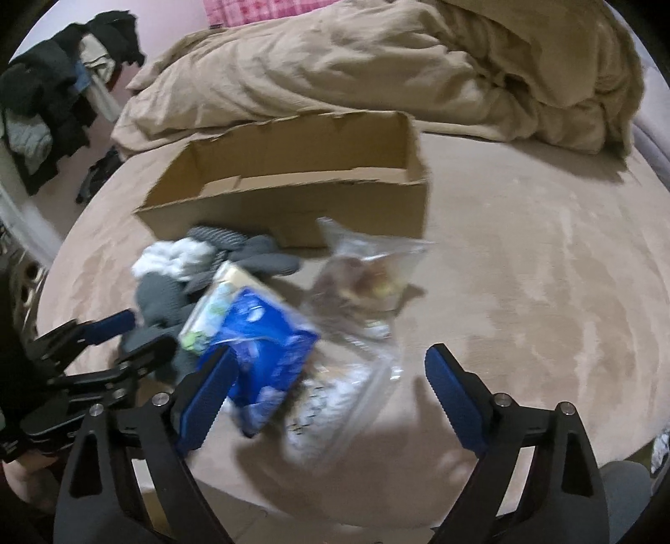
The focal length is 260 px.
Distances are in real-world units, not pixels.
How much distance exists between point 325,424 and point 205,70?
0.563m

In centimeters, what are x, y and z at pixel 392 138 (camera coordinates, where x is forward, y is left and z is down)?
(22.6, -6.1, -13.5)

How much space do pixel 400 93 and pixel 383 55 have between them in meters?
0.062

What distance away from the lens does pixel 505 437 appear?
0.051 meters

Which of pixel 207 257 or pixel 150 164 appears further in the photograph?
pixel 150 164

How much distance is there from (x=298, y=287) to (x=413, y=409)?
12.1 centimetres

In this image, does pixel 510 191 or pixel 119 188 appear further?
pixel 119 188

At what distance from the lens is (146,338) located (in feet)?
0.505

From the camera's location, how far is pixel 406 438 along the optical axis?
0.438 feet

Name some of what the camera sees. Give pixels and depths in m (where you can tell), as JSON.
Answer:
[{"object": "clear plastic bag", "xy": [344, 402]}, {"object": "blue tissue pack", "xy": [268, 368], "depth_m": 0.118}]

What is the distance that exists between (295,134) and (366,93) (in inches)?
5.84

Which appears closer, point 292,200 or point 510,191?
point 292,200

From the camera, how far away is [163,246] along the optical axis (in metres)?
0.188

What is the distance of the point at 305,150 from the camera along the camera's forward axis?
9.85 inches

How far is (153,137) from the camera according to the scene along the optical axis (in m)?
0.466

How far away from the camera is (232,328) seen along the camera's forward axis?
0.139 m

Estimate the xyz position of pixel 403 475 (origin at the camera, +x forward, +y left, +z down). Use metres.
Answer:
(0.121, -0.046, 0.127)

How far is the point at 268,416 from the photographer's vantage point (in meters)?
0.113
